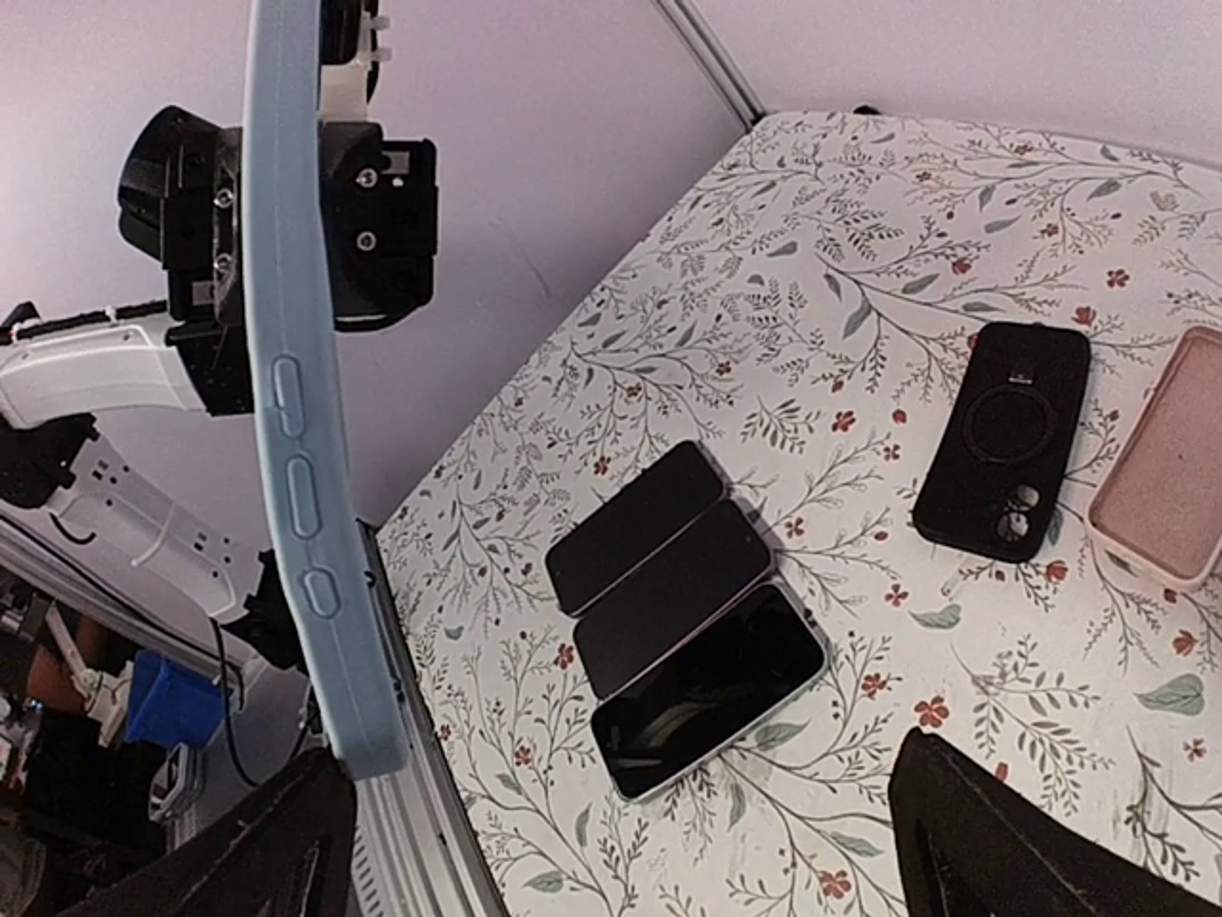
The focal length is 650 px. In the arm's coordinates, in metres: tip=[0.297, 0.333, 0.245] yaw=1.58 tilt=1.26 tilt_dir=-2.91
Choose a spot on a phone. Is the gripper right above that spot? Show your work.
Phone: at (757, 654)
Going straight down, the gripper lands at: (925, 852)
Error right in the image ~ -0.068 m
Error up in the image ~ 0.128 m
Image right, in the arm's axes = (cos(yaw), sin(yaw)) = (cos(1.58), sin(1.58)) = (-0.009, 1.000)
Image up, in the arm's axes = (-sin(yaw), cos(yaw)) = (-1.000, -0.009)
Move = error right * image right + error up * image up = -0.068 * (-0.009, 1.000) + 0.128 * (-1.000, -0.009) = (-0.127, -0.069) m
Target = tip + move = (0.297, 0.333) + (-0.127, -0.069) = (0.170, 0.264) m
Distance to move = sqrt((-0.127)**2 + (-0.069)**2) = 0.145 m
Lined up (within 0.02 m)? 0.145 >= 0.02, so no
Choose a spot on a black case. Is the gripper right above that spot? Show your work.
Black case: at (986, 501)
Going straight down, the gripper lands at: (925, 852)
Error right in the image ~ 0.079 m
Error up in the image ~ 0.160 m
Image right, in the arm's axes = (cos(yaw), sin(yaw)) = (cos(1.58), sin(1.58)) = (-0.009, 1.000)
Image up, in the arm's axes = (-sin(yaw), cos(yaw)) = (-1.000, -0.009)
Move = error right * image right + error up * image up = 0.079 * (-0.009, 1.000) + 0.160 * (-1.000, -0.009) = (-0.161, 0.078) m
Target = tip + move = (0.297, 0.333) + (-0.161, 0.078) = (0.136, 0.411) m
Distance to move = sqrt((-0.161)**2 + 0.078**2) = 0.179 m
Lined up (within 0.02 m)? 0.179 >= 0.02, so no
